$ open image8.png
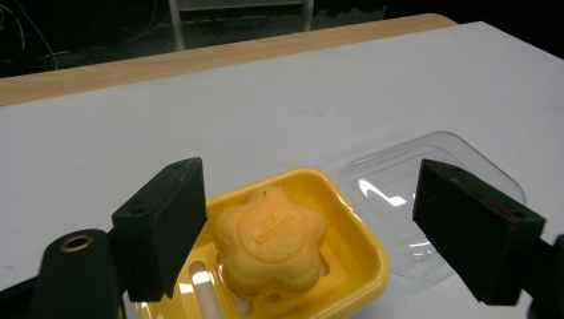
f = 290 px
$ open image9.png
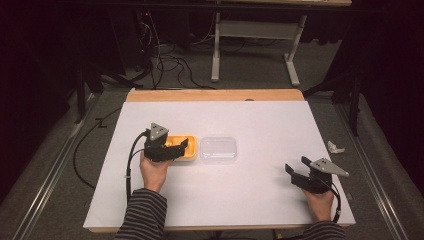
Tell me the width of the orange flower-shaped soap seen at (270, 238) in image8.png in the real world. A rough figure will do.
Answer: 6 centimeters.
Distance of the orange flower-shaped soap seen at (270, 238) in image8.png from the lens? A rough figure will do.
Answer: 15 centimeters.
